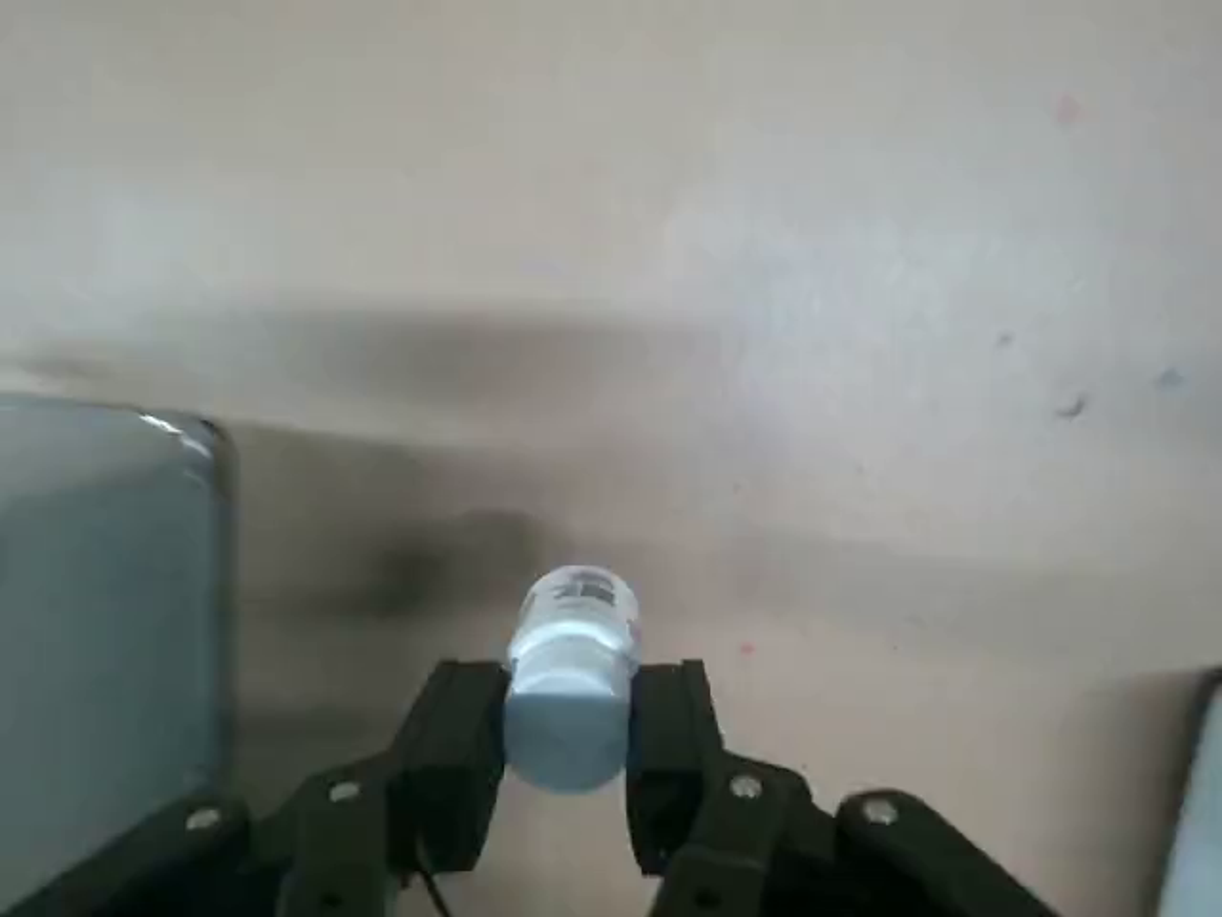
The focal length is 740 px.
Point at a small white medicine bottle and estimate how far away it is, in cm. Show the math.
Pixel: (568, 658)
Edge pixels: (510, 674), (628, 683)
Size in pixels = sqrt((628 - 510)^2 + (683 - 674)^2) = 118 px
Physical size ≈ 2.1 cm
Depth = focal length * physical size / size in pixels = 740 * 2.1 / 118 = 13.2 cm
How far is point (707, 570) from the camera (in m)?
0.267
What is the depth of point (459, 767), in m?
0.105
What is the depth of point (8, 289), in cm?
25.5
